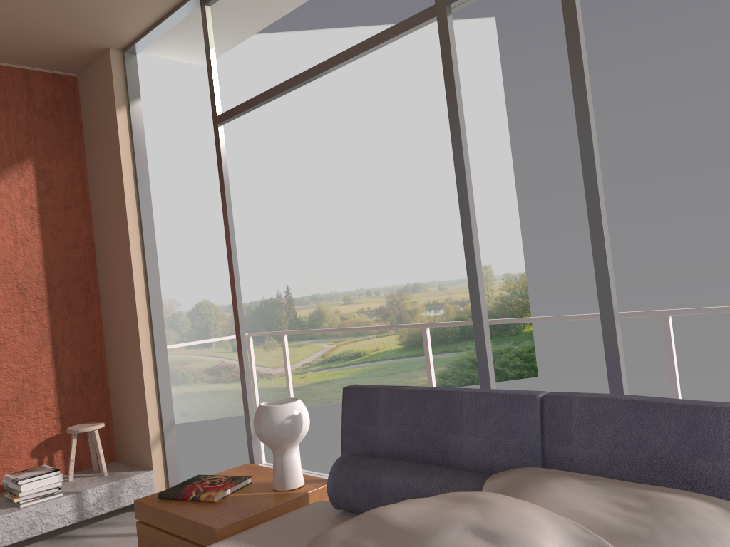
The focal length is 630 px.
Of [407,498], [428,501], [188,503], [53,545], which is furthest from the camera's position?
[53,545]

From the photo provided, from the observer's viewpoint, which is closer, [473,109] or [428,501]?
[428,501]

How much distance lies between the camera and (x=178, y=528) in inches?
91.5

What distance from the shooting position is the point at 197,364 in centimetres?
2082

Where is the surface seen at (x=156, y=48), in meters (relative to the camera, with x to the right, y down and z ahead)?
(-1.46, -1.58, 4.42)

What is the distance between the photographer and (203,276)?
20952mm

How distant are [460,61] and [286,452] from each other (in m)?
21.5

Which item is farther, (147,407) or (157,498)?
(147,407)

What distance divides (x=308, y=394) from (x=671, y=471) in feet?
65.9

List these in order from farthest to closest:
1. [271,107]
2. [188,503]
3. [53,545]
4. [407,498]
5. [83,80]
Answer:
[271,107] → [83,80] → [53,545] → [188,503] → [407,498]

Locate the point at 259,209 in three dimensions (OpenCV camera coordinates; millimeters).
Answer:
(-3526, -2139, 21197)

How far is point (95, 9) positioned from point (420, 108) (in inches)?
743

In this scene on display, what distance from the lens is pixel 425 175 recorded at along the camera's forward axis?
857 inches

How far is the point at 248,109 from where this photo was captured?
347 centimetres

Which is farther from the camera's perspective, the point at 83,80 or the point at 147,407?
the point at 83,80

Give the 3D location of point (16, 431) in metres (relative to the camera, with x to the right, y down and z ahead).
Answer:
(-2.32, 1.06, 4.21)

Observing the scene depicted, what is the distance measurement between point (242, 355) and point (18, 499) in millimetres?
1582

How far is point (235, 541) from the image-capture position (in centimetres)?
200

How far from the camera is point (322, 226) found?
21378 millimetres

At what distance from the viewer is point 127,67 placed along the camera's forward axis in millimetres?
4372

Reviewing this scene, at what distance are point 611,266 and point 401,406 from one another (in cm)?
85

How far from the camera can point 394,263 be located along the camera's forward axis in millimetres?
21552

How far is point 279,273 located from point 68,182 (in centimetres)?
1660
